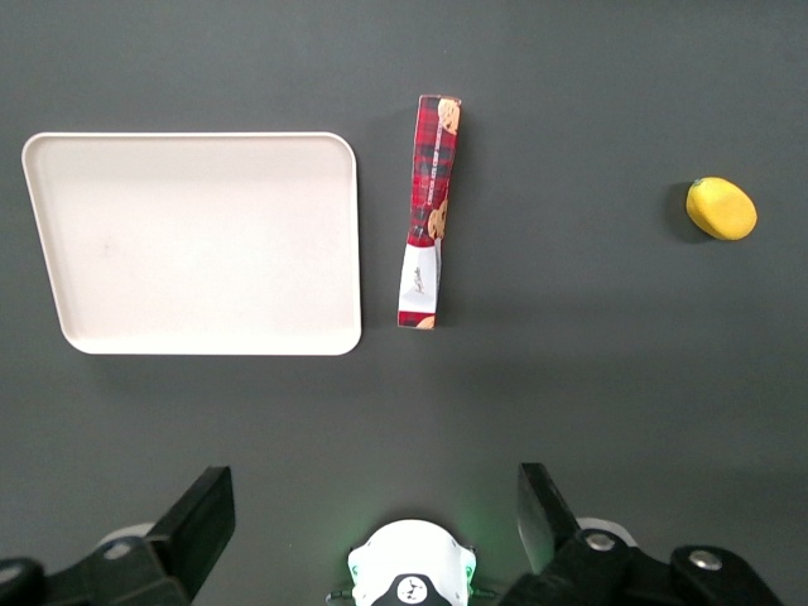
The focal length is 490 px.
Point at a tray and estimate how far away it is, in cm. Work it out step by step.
Position in the image: (190, 241)
Opposite edges: (41, 244), (359, 244)
Size in pixels = 359 - 41 = 318 px
Actual size: about 36.5 cm
Depth = focal length * actual size / size in pixels = 490 * 36.5 / 318 = 56.2 cm
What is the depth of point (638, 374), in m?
0.605
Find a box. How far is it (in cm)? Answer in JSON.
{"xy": [429, 215], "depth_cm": 46.7}
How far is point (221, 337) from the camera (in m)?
0.595
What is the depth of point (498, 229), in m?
0.553
